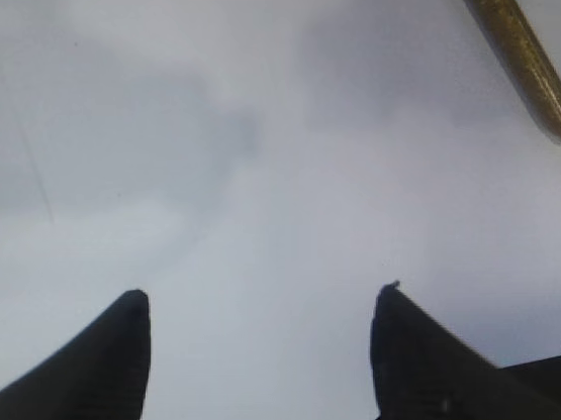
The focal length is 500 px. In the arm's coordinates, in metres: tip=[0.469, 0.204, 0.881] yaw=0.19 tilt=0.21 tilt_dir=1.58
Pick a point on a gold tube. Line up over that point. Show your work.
Gold tube: at (521, 54)
Spot straight below the gripper: (250, 223)
Gap right in the picture ≈ 0.113 m
Gap up in the picture ≈ 0.074 m
Picture right, in the arm's axes = (cos(yaw), sin(yaw)) = (cos(0.19), sin(0.19)) = (0.982, 0.189)
Picture up, in the arm's axes = (-sin(yaw), cos(yaw)) = (-0.189, 0.982)
Move = gap right × picture right + gap up × picture up = 0.113 × (0.982, 0.189) + 0.074 × (-0.189, 0.982) = (0.097, 0.094) m
Goal = tip + move = (0.469, 0.204) + (0.097, 0.094) = (0.566, 0.298) m
Length of the move = √(0.097² + 0.094²) = 0.135 m
Lined up to begin with (within 0.02 m)? 0.135 ≥ 0.02, so no
